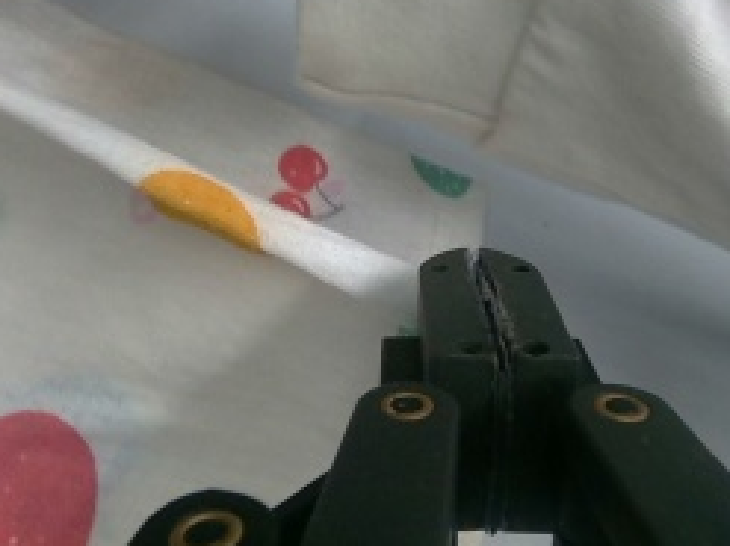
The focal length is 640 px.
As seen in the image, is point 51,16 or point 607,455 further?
point 51,16

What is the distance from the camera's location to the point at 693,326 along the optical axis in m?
0.211

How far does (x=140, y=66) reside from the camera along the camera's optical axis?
18.7 centimetres

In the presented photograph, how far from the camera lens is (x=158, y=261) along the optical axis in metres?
0.160

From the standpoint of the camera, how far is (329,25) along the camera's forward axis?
0.132 m

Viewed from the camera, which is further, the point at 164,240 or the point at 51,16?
the point at 51,16

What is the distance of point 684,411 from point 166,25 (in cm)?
19.9

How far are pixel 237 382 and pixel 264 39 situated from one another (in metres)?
0.114

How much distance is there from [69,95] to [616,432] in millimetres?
164

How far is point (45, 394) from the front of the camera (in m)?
0.139

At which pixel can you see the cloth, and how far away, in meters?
(13, 275), 0.148 meters

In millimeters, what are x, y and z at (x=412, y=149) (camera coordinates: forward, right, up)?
(206, 16, 40)

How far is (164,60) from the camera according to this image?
0.625 feet

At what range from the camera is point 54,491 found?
0.132m

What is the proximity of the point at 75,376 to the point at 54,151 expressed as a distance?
59 mm

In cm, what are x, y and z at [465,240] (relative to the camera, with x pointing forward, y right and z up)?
(19.6, 3.1, 1.0)

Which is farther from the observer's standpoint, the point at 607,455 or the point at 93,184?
the point at 93,184

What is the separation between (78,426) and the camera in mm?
138
